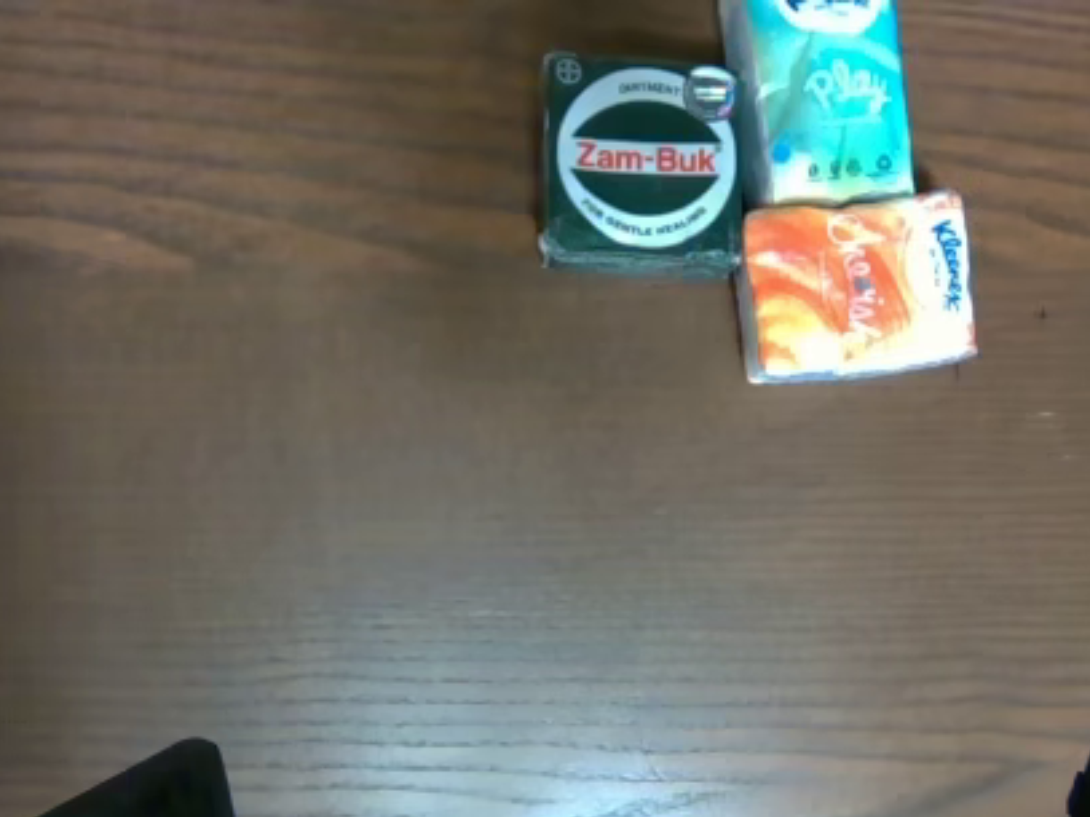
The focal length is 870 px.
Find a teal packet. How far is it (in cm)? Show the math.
Position in the image: (810, 49)
Edge pixels: (741, 106), (904, 89)
Size in pixels = sqrt((904 - 741)^2 + (106 - 89)^2) = 164 px
Real size ≈ 5.1 cm
Depth = focal length * real size / size in pixels = 870 * 5.1 / 164 = 27.1 cm
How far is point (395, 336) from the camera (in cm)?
28.6
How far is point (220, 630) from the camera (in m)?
0.28
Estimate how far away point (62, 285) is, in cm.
27.3
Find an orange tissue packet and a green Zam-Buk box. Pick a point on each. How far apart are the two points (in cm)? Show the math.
Orange tissue packet: at (858, 271), depth ≈ 27.3 cm
Green Zam-Buk box: at (644, 175), depth ≈ 27.0 cm
Gap in the image plane ≈ 7.3 cm
Depth gap = 27.3 - 27.0 = 0.3 cm
Straight-line distance = sqrt(gap in the image plane^2 + depth gap^2) = sqrt(7.3^2 + 0.3^2) = 7.3 cm
